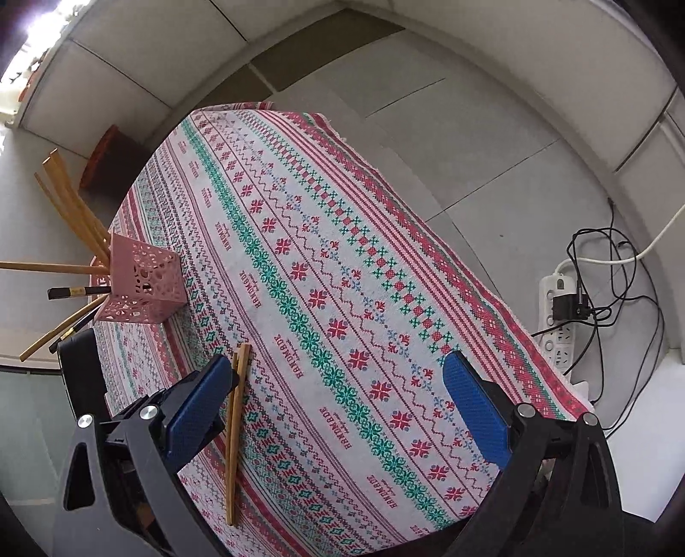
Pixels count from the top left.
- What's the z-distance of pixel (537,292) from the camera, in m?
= 0.357
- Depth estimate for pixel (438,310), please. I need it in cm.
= 17.3
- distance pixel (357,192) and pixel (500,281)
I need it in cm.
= 32.0
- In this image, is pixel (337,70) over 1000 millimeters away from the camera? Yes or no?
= No
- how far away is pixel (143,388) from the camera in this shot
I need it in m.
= 0.277
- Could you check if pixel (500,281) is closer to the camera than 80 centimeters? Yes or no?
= Yes
